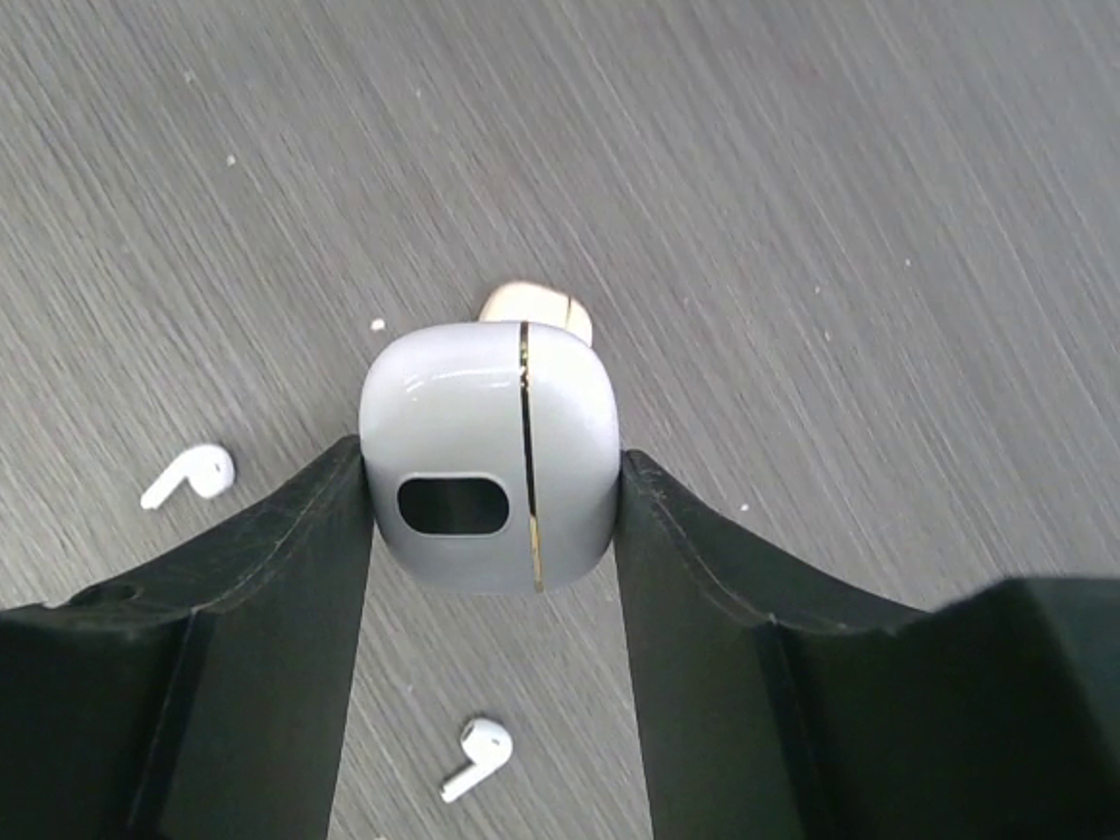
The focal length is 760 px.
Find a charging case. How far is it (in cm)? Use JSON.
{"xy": [488, 420], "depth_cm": 12.0}
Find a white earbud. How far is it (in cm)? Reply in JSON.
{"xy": [205, 465], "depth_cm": 25.2}
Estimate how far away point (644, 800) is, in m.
0.296
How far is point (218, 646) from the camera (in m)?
0.065
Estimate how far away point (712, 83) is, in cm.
34.4
